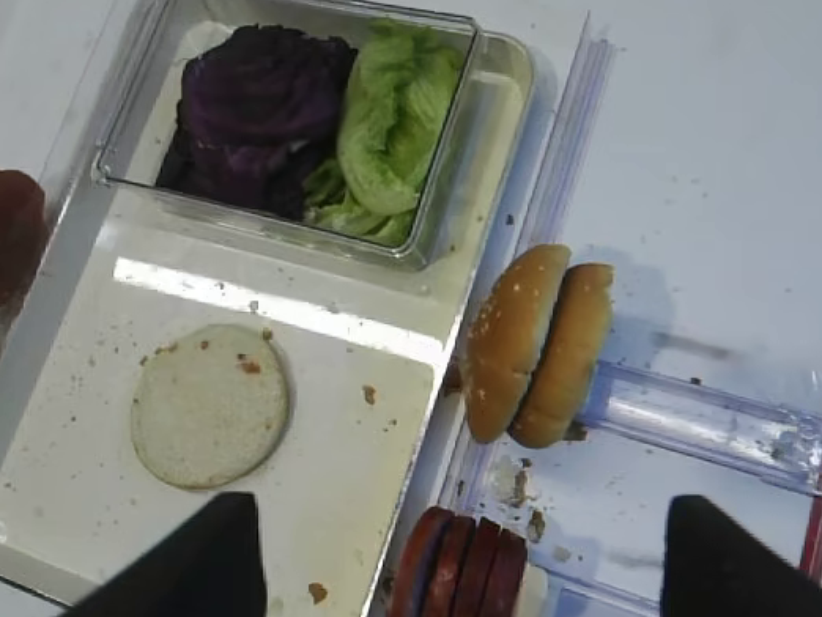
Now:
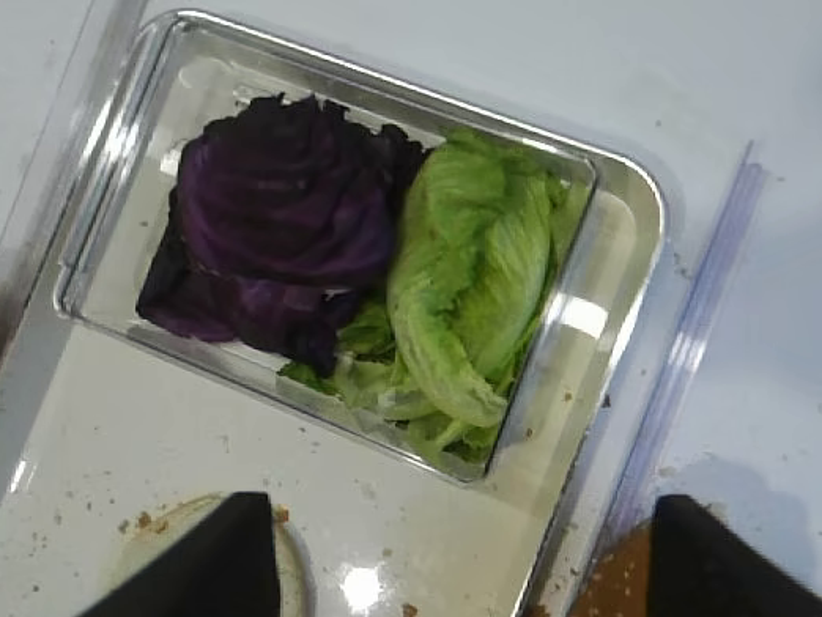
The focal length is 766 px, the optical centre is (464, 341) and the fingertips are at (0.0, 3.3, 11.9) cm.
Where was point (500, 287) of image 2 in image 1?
[417, 128]
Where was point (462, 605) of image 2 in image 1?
[409, 381]
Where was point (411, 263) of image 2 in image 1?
[352, 118]
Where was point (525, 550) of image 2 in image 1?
[451, 329]
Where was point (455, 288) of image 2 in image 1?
[385, 129]
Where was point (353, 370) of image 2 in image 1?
[317, 217]
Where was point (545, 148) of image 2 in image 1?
[445, 30]
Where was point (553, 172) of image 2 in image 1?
[451, 46]
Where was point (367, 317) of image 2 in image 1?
[324, 167]
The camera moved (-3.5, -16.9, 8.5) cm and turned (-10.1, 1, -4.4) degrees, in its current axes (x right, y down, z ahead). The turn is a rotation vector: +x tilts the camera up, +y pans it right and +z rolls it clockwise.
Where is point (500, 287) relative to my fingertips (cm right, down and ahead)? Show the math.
Same point in image 1: (417, 128)
Lens distortion: small
Corrected for the turn = (417, 128) rotated by (10.1, -1, 4.4) degrees = (423, -31)
Parallax in y = -31 - 287 = -318 px
Pixels from centre = -31 - 341 = -372 px
Depth = (focal length * move down - pixels from centre * move ahead) / parallax = (766 * (-16.9) - (-372) * 8.5) / (-318) = (-12945.4 - (-3162)) / (-318) = -9783.4 / (-318) = 30.8 cm
Right of the camera = (x - centre x) * depth / focal length = (500 - 464) * 30.8 / 766 = 1.4 cm
Down from the camera = (y - centre y) * depth / focal length = (287 - 341) * 30.8 / 766 = -2.2 cm
From the fingertips = (right, down, depth) - fingertips = (1.4, -2.2, 30.8) - (0.0, 3.3, 11.9) = (1.4, -5.5, 18.9) cm
Between the fingers? no
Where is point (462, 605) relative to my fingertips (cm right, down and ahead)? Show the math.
Same point in image 1: (409, 381)
Lens distortion: small
Corrected for the turn = (409, 381) rotated by (10.1, -1, 4.4) degrees = (397, 241)
Parallax in y = 241 - 605 = -364 px
Pixels from centre = 241 - 341 = -100 px
Depth = (focal length * move down - pixels from centre * move ahead) / parallax = (766 * (-16.9) - (-100) * 8.5) / (-364) = (-12945.4 - (-850)) / (-364) = -12095.4 / (-364) = 33.2 cm
Right of the camera = (x - centre x) * depth / focal length = (462 - 464) * 33.2 / 766 = -0.1 cm
Down from the camera = (y - centre y) * depth / focal length = (605 - 341) * 33.2 / 766 = 11.4 cm
From the fingertips = (right, down, depth) - fingertips = (-0.1, 11.4, 33.2) - (0.0, 3.3, 11.9) = (-0.1, 8.1, 21.3) cm
Between the fingers? no
